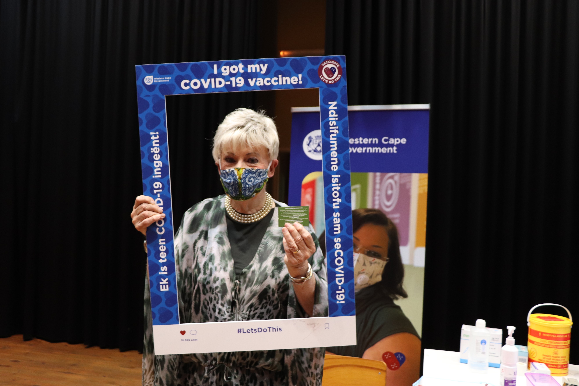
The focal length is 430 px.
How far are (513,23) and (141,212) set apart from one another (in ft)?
10.2

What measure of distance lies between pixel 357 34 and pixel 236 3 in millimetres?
1048

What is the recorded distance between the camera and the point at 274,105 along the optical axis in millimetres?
1536

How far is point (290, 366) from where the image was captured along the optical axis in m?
1.20

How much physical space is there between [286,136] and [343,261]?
1548mm

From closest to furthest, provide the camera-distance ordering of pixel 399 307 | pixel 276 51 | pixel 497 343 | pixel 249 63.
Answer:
pixel 249 63
pixel 497 343
pixel 399 307
pixel 276 51

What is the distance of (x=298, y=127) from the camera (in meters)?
2.53

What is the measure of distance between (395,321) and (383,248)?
455 millimetres

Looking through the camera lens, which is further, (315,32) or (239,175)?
(315,32)

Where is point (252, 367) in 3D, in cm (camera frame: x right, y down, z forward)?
(-10, 49, 120)

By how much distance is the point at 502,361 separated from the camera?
153cm

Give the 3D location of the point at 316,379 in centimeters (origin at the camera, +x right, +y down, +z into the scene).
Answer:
(8, 53, 122)

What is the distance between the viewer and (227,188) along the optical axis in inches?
46.7

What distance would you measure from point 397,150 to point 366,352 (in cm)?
125

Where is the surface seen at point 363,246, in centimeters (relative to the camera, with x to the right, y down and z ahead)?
(46, 33, 264)

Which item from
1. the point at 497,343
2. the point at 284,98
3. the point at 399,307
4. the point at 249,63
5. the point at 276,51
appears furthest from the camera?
the point at 276,51

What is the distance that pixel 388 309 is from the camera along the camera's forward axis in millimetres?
2631

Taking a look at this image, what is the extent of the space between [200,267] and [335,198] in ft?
1.38

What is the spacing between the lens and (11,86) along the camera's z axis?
163 inches

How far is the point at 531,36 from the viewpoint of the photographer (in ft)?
10.3

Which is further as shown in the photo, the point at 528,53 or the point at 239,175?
the point at 528,53

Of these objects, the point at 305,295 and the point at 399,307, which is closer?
the point at 305,295

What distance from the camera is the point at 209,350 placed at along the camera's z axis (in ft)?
3.78
